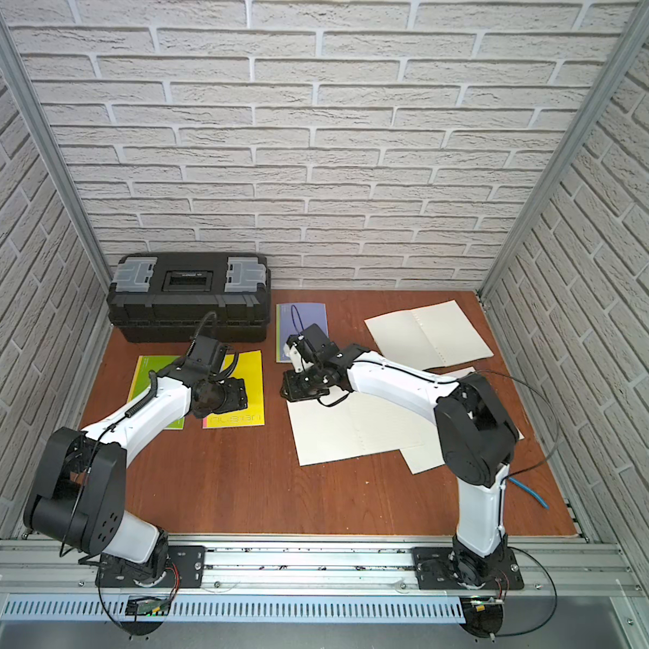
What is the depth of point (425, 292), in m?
1.241
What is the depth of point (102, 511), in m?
0.432
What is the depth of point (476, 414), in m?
0.571
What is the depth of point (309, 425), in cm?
94.7
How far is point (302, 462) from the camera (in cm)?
88.9
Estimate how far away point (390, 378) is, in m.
0.608
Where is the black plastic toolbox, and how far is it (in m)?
(159, 297), 0.971 m
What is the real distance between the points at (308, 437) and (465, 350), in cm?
51.6
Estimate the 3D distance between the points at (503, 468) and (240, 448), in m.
0.548
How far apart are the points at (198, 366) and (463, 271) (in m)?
0.919
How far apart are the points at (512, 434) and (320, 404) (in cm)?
35.7
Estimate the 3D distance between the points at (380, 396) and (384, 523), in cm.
34.8
